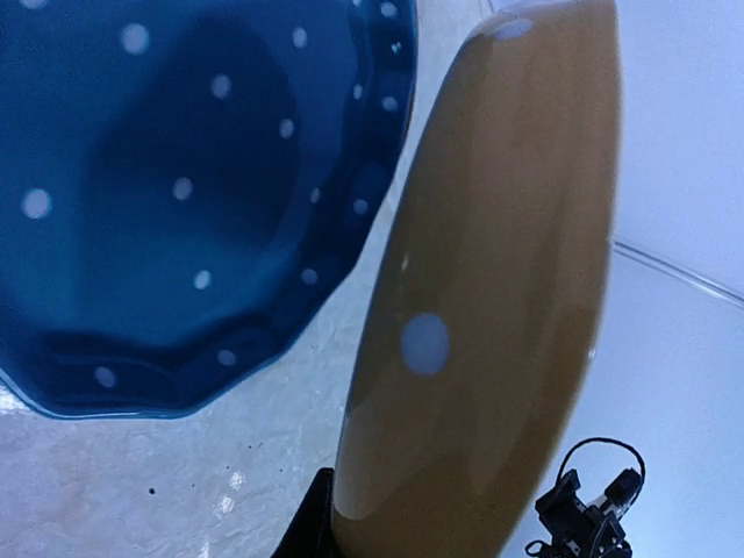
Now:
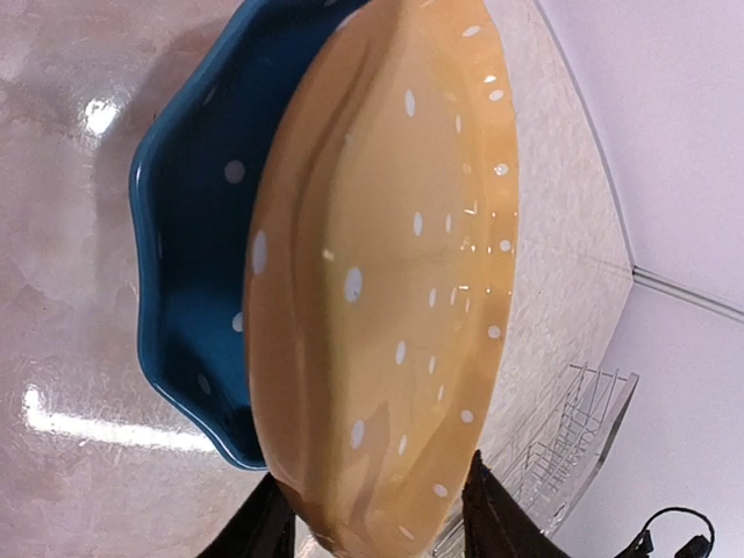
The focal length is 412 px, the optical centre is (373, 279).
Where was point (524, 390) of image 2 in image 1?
hidden
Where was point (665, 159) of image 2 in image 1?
hidden
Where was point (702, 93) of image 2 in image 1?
[628, 20]
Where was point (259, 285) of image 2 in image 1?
moved
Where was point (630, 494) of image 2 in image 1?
hidden
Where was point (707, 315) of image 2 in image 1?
[616, 258]
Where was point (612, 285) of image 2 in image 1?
hidden
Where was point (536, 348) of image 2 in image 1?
hidden
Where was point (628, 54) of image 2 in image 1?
out of view
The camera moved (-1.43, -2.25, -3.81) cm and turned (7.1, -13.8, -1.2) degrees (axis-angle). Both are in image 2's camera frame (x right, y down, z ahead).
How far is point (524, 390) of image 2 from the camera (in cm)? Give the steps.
Same point in image 1: hidden, so can't triangulate
Depth ≈ 47.7 cm
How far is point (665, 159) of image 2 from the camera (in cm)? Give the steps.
Same point in image 1: hidden, so can't triangulate
Depth ≈ 40.7 cm
